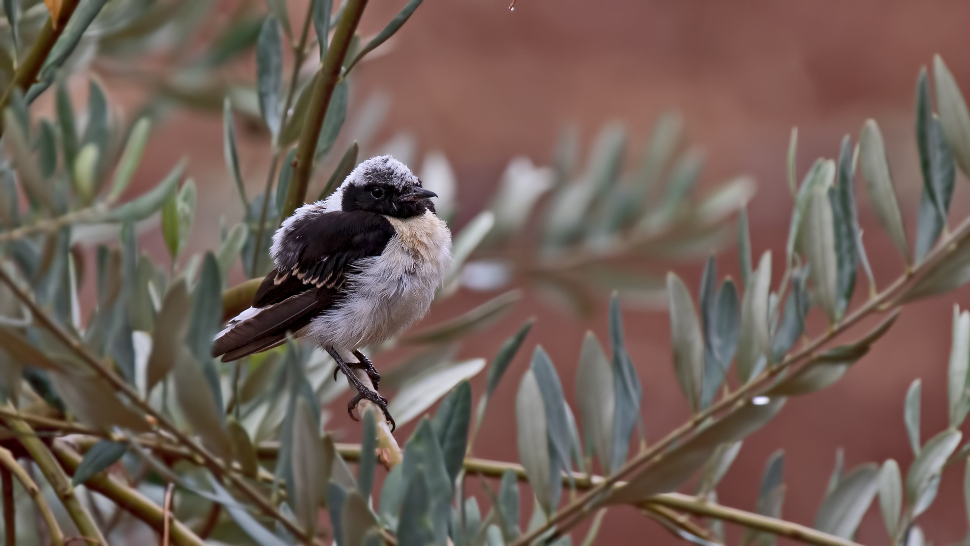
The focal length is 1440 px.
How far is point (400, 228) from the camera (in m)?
0.729
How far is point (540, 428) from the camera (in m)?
0.524
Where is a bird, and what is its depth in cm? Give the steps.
Position in the image: (348, 272)
Endpoints: (226, 361), (426, 190)
Size in pixels = sqrt((426 - 226)**2 + (361 - 190)**2) = 263 px
True size ~ 12.8 cm
Distance = focal length * true size / size in pixels = 1440 * 12.8 / 263 = 70.1 cm
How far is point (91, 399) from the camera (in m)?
0.472
